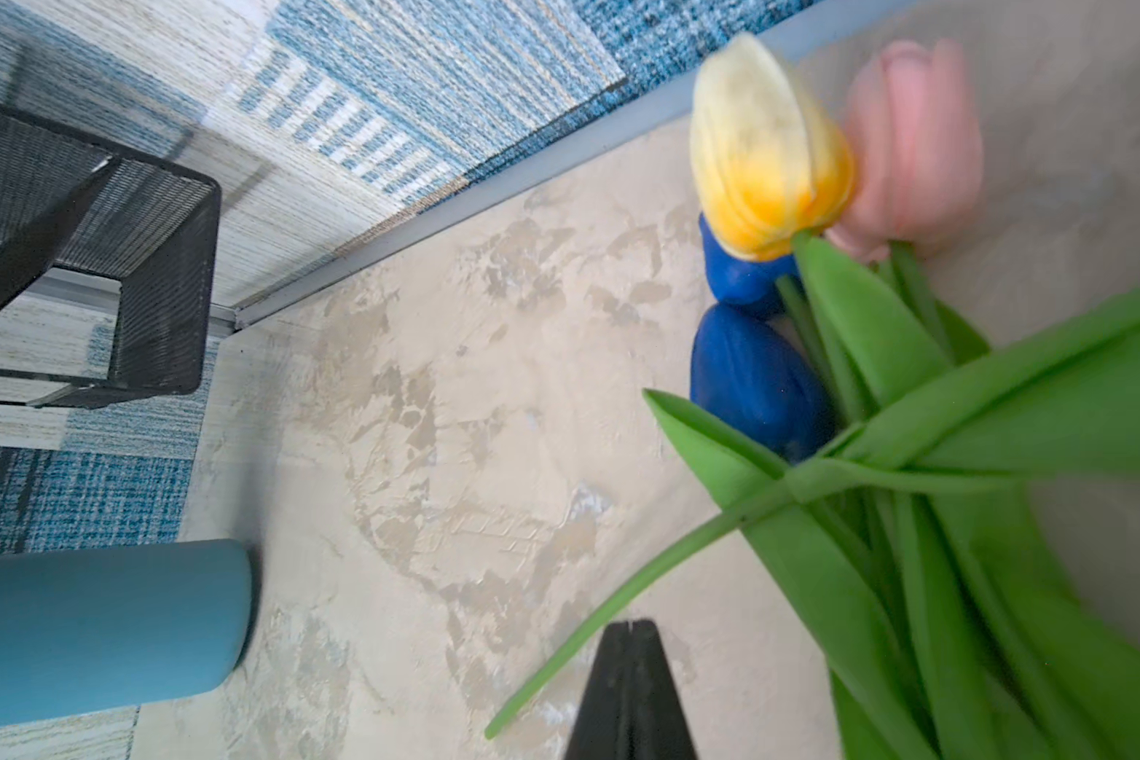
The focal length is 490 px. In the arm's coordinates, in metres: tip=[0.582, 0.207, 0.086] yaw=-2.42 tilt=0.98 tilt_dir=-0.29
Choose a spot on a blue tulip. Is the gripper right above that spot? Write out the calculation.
Blue tulip: at (755, 385)
Spot straight below the gripper: (756, 618)
Gap right in the image ≈ 0.020 m
Gap up in the image ≈ 0.053 m
Image right, in the arm's axes = (cos(yaw), sin(yaw)) = (cos(-2.42), sin(-2.42)) = (-0.751, -0.661)
Image up, in the arm's axes = (-sin(yaw), cos(yaw)) = (0.661, -0.751)
Move = gap right · image right + gap up · image up = 0.020 · (-0.751, -0.661) + 0.053 · (0.661, -0.751) = (0.020, -0.053) m
Target = tip + move = (0.582, 0.207) + (0.020, -0.053) = (0.602, 0.154) m
Length of the move = √(0.020² + (-0.053)²) = 0.057 m
Lined up (within 0.02 m)? 0.057 ≥ 0.02, so no
